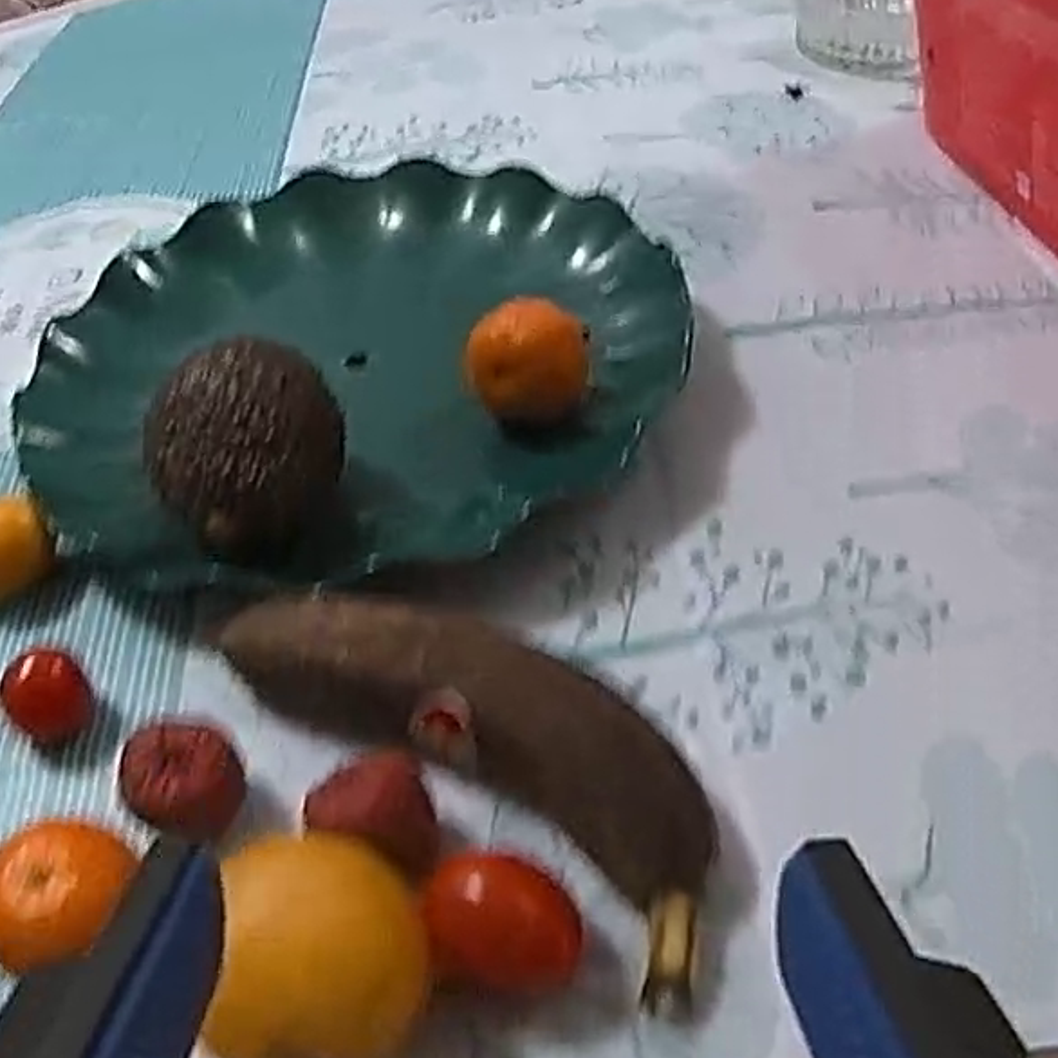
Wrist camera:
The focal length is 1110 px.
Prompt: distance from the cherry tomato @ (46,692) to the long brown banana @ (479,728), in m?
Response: 0.124 meters

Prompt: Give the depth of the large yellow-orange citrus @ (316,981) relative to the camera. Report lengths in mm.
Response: 200 millimeters

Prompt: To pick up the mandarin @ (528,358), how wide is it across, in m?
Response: 0.041 meters

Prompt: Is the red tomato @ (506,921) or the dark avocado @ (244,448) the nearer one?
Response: The red tomato

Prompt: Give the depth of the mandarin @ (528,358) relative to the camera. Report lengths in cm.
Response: 33.8 centimeters

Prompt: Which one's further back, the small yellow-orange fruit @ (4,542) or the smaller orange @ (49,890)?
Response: The small yellow-orange fruit

